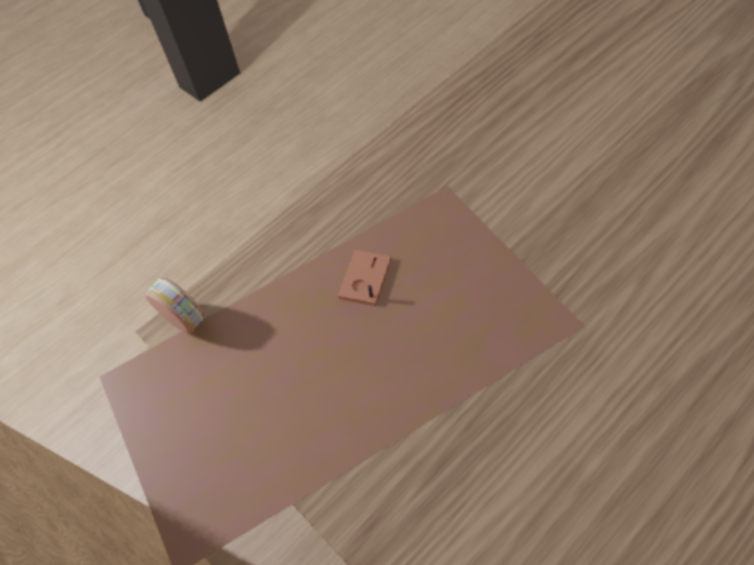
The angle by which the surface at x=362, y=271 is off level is 0 deg.
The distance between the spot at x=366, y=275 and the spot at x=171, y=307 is 279 mm.
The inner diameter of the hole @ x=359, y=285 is 21 mm.
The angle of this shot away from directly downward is 34 deg.
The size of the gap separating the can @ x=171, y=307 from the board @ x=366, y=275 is 195 mm.
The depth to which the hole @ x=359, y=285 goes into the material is 5 mm.
